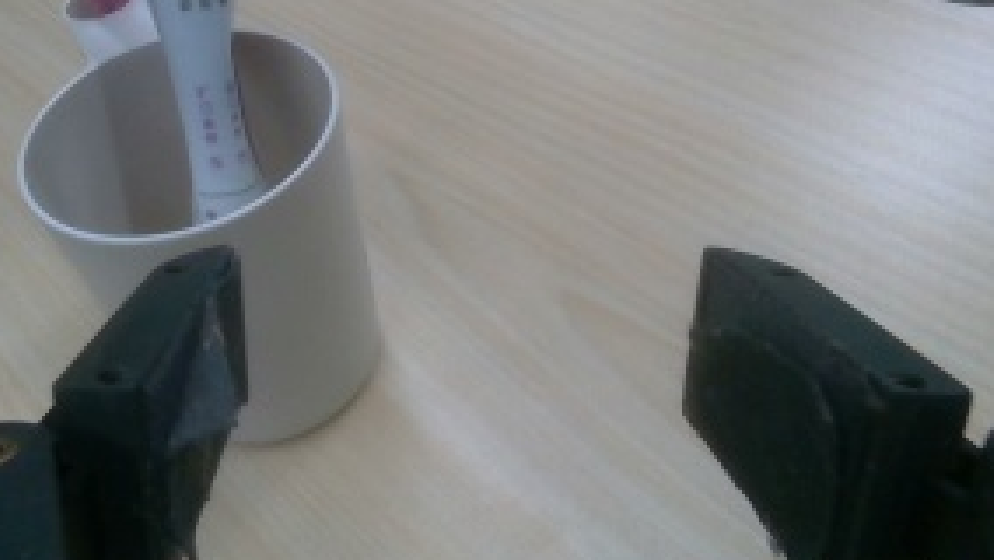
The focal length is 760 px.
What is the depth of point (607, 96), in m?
0.32
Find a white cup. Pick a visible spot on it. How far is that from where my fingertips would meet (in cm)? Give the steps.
Where the fingertips would meet: at (457, 289), depth ≈ 11.2 cm
White cup: at (103, 162), depth ≈ 20.3 cm
Ahead = object depth - fingertip depth = 20.3 - 11.2 = 9.1 cm
Right of the fingertips ≈ -8.8 cm
Down from the fingertips ≈ -2.8 cm
Distance = √(ahead² + right² + down²) = √(9.1² + (-8.8)² + (-2.8)²) = 13.0 cm
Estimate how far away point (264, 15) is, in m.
0.39
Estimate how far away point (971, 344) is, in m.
0.23
